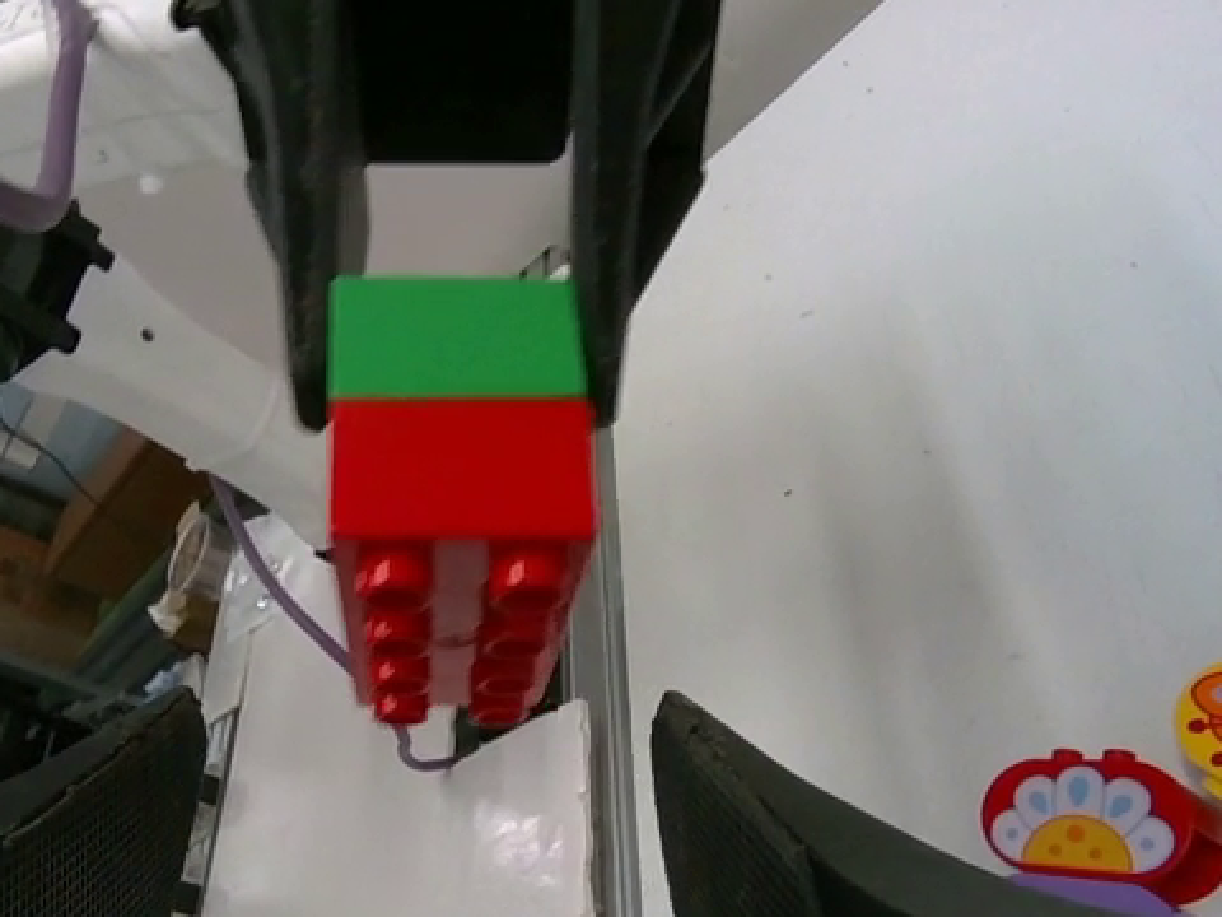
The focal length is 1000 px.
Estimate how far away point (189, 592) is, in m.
1.018
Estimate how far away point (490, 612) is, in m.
0.129
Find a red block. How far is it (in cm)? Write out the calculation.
Pixel: (464, 510)
Edge pixels: (337, 562), (584, 562)
Size in pixels = 584 - 337 = 247 px
Real size ≈ 3.0 cm
Distance = focal length * real size / size in pixels = 1000 * 3.0 / 247 = 12.1 cm
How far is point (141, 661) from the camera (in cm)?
383.5
